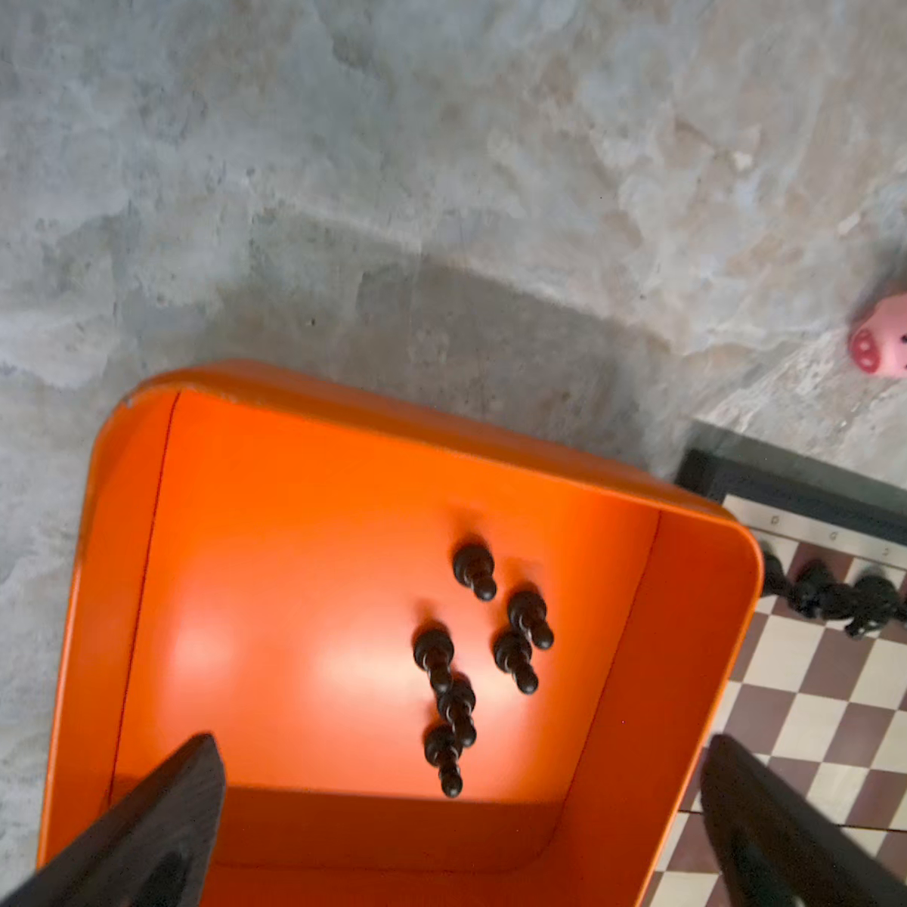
Question: Suppose the planner mirrors the frame horizontally. Which side, left or right, holds the orange tray near (286, 499)?
Answer: Right

Question: If you kept only the pixel columns with index above width / 2, would the part of the orange tray near (286, 499) still be visible?
Answer: No

